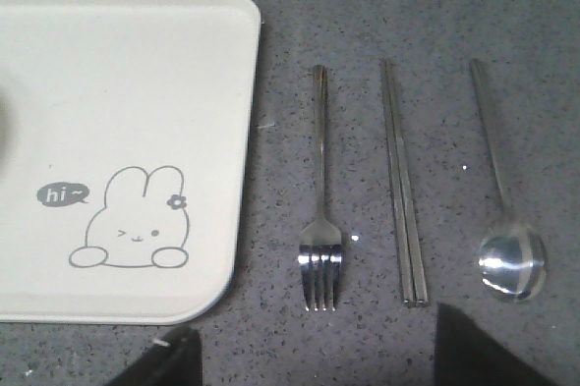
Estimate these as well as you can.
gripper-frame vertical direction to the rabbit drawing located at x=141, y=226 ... down
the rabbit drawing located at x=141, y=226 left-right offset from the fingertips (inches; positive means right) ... -4.1
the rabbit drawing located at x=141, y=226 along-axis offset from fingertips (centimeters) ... 17.0
